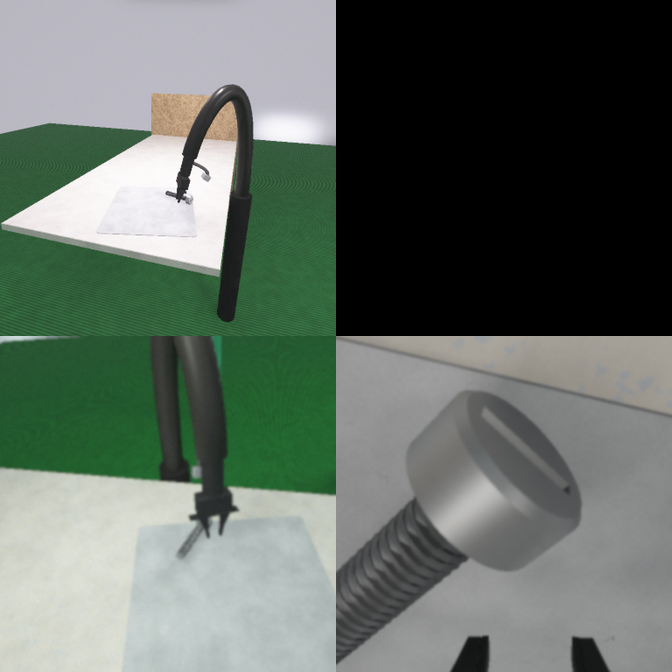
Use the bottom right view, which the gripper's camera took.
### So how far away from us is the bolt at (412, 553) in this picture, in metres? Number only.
0.105

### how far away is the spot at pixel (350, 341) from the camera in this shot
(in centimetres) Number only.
10.8

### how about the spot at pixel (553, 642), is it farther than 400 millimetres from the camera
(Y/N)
N.

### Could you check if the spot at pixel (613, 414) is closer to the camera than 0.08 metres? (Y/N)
N.

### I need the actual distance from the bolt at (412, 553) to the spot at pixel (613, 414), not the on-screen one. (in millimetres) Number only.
58

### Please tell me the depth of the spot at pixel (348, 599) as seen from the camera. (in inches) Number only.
4.6

